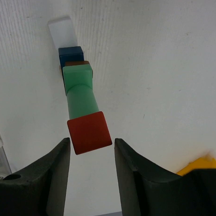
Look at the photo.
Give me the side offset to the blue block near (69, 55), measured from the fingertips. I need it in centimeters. 3.0 cm to the left.
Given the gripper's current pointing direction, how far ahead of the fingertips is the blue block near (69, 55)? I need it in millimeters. 115 mm.
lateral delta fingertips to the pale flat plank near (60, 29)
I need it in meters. 0.044 m to the left.
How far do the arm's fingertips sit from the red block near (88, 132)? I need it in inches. 0.4 in.
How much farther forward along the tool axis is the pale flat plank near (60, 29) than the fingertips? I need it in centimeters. 15.2 cm.
